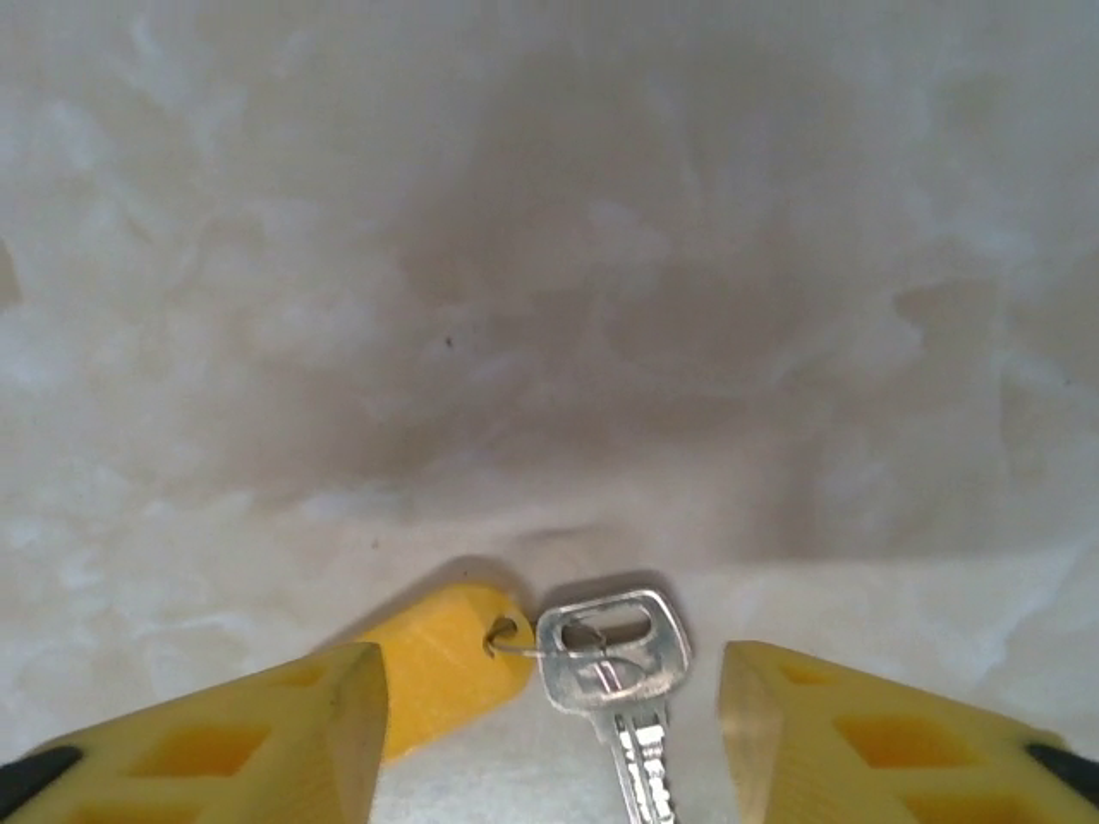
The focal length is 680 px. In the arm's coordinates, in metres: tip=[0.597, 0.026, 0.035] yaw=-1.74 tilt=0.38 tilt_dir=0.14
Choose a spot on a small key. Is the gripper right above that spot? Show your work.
Small key: pixel (615, 682)
Where the gripper would land: (568, 619)
Offset right in the image ≈ 0.009 m
Offset up in the image ≈ -0.011 m
Image right, in the arm's axes = (cos(yaw), sin(yaw)) = (cos(-1.74), sin(-1.74)) = (-0.168, -0.986)
Image up, in the arm's axes = (-sin(yaw), cos(yaw)) = (0.986, -0.168)
Move = offset right × image right + offset up × image up = 0.009 × (-0.168, -0.986) + (-0.011) × (0.986, -0.168) = (-0.012, -0.007) m
New position = tip + move = (0.597, 0.026) + (-0.012, -0.007) = (0.585, 0.019) m
Distance to move = √((-0.012)² + (-0.007)²) = 0.014 m
Lined up (within 0.02 m)? 0.014 < 0.02, so yes
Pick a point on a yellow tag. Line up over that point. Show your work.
Yellow tag: pixel (443, 682)
Where the gripper would land: (568, 619)
Offset right in the image ≈ -0.021 m
Offset up in the image ≈ -0.011 m
Image right, in the arm's axes = (cos(yaw), sin(yaw)) = (cos(-1.74), sin(-1.74)) = (-0.168, -0.986)
Image up, in the arm's axes = (-sin(yaw), cos(yaw)) = (0.986, -0.168)
Move = offset right × image right + offset up × image up = -0.021 × (-0.168, -0.986) + (-0.011) × (0.986, -0.168) = (-0.007, 0.023) m
New position = tip + move = (0.597, 0.026) + (-0.007, 0.023) = (0.590, 0.049) m
Distance to move = √((-0.007)² + 0.023²) = 0.024 m
Lined up to begin with (within 0.02 m)? 0.024 ≥ 0.02, so no
